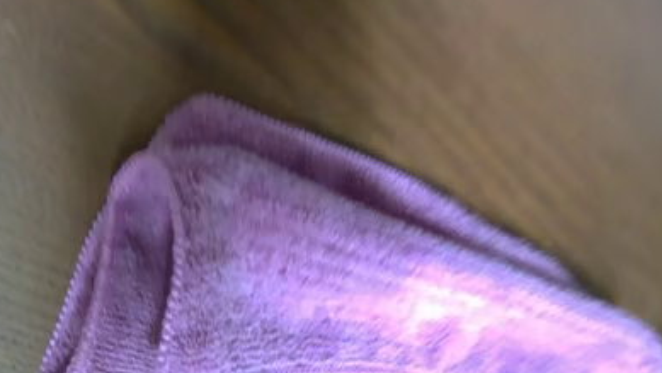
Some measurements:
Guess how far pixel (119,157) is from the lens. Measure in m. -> 0.180
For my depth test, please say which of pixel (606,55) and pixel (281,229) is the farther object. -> pixel (606,55)
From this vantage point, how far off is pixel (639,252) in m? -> 0.365
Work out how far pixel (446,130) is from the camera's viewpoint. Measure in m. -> 0.260
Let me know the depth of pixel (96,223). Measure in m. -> 0.175
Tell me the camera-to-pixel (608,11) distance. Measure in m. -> 0.322
